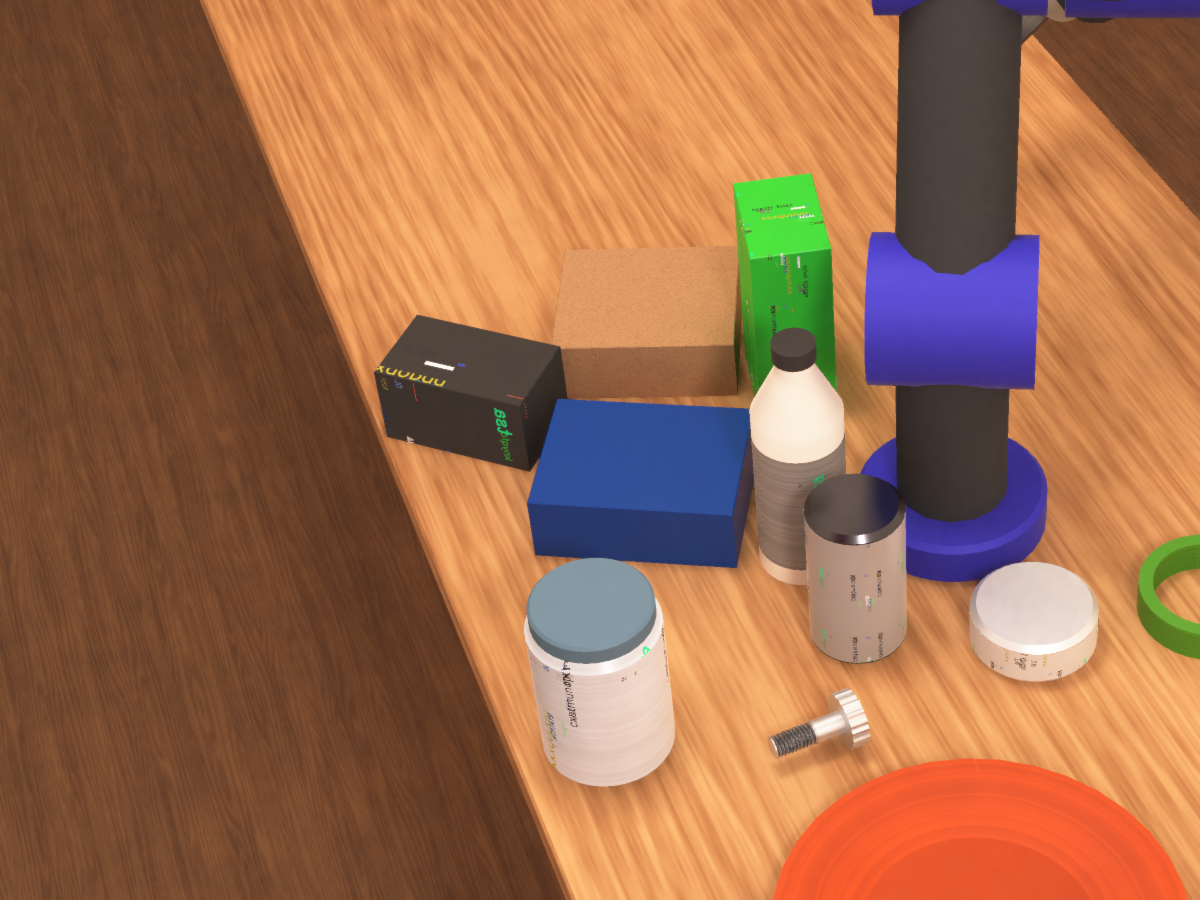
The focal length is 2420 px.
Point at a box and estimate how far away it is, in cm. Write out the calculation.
Pixel: (470, 391)
Opposite edges: (377, 368), (552, 410)
Apparent size = √((552 - 377)² + (410 - 368)²) = 180 px
Actual size ≈ 13.4 cm
Depth = focal length × actual size / apparent size = 2420 × 13.4 / 180 = 180.2 cm
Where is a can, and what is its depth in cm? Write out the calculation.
Pixel: (1033, 621)
Opposite edges: (969, 622), (1097, 622)
Apparent size = 1097 - 969 = 128 px
Actual size ≈ 8.4 cm
Depth = focal length × actual size / apparent size = 2420 × 8.4 / 128 = 158.8 cm
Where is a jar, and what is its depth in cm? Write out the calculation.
Pixel: (600, 671)
Opposite edges: (582, 559), (620, 784)
Apparent size = √((620 - 582)² + (784 - 559)²) = 228 px
Actual size ≈ 15.1 cm
Depth = focal length × actual size / apparent size = 2420 × 15.1 / 228 = 160.3 cm
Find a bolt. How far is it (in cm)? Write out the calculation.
Pixel: (826, 727)
Opposite edges: (769, 748), (864, 713)
Apparent size = √((864 - 769)² + (748 - 713)²) = 101 px
Actual size ≈ 6.5 cm
Depth = focal length × actual size / apparent size = 2420 × 6.5 / 101 = 155.7 cm
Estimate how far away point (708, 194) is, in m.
2.04
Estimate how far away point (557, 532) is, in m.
1.72
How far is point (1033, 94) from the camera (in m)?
2.10
